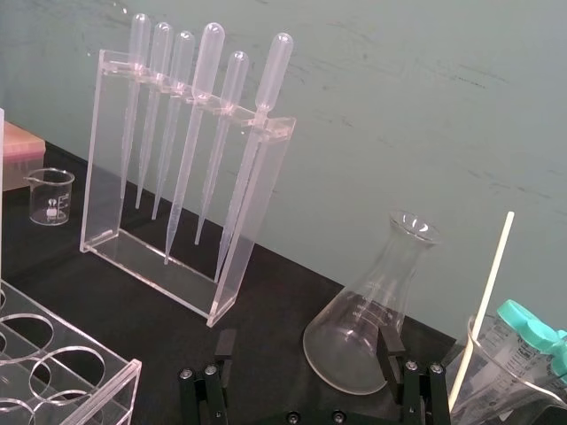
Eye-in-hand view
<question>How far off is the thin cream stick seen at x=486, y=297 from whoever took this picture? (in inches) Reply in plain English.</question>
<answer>From the look of it, the thin cream stick seen at x=486, y=297 is 11.2 inches from the camera.</answer>
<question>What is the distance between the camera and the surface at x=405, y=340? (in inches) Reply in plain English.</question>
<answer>From where the picture was taken, the surface at x=405, y=340 is about 14.8 inches away.</answer>
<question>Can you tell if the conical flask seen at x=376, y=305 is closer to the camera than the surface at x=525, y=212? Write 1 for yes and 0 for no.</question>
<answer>1</answer>
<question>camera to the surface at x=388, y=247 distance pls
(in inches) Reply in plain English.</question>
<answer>The depth of the surface at x=388, y=247 is 10.6 inches.</answer>
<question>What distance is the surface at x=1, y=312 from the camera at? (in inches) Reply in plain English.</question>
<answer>From the lens, the surface at x=1, y=312 is about 7.7 inches away.</answer>
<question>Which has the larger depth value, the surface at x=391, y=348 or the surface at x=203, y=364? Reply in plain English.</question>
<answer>Comparing the surface at x=391, y=348 with the surface at x=203, y=364, the object at greater depth is the surface at x=203, y=364.</answer>
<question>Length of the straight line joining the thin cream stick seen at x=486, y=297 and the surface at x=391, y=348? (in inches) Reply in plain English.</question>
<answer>distance from the thin cream stick seen at x=486, y=297 to the surface at x=391, y=348 is roughly 6.7 inches</answer>
